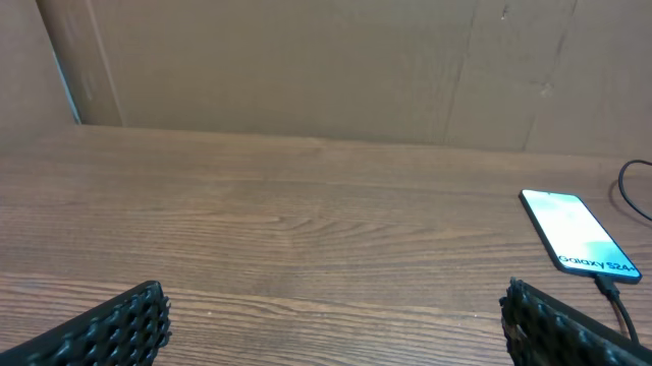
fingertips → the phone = 384 millimeters
